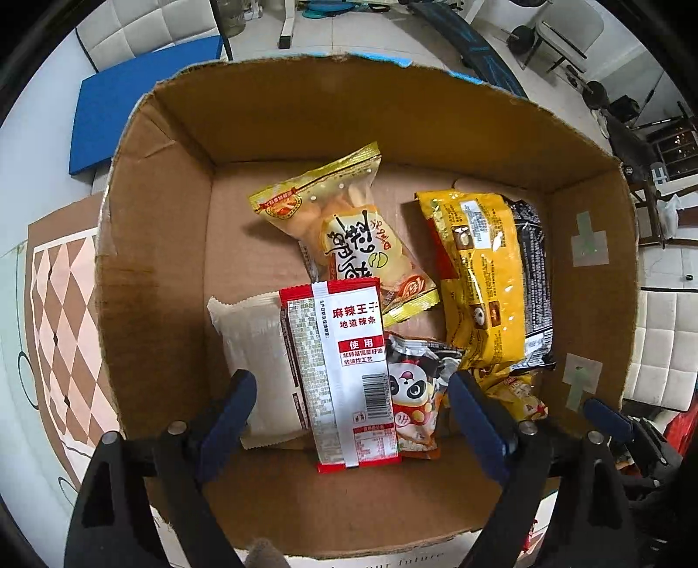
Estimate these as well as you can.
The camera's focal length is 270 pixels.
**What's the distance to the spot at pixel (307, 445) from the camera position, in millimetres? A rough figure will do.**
Approx. 206mm

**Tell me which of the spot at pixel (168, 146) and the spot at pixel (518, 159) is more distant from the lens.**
The spot at pixel (518, 159)

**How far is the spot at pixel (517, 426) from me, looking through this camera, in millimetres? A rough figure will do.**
Approx. 74mm

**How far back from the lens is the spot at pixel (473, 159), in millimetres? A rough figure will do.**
Approx. 179mm

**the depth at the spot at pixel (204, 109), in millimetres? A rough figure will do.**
Approx. 112mm

